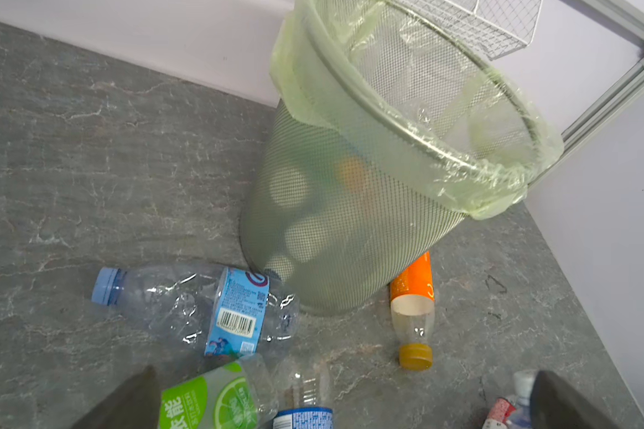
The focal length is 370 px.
Query: After a quarter turn to the right, which edge would the blue cap located at [104, 284] be closer to, the top or bottom?
Result: top
Query: If the blue cap located at [104, 284] had to be moved to sit on the centre marker, should it go left or right?
Result: right
Query: Which direction, left or right, do you sweep the green bottle located at [218, 404] to get it farther from the gripper, as the camera sees it?
Result: left
Query: Would a line sliding down from the top of the photo reach the blue cap located at [104, 284] before the green bottle located at [218, 404]?
Result: yes
Query: Would a person facing the camera need to reach to their right to get the green bottle located at [218, 404]?
Result: yes
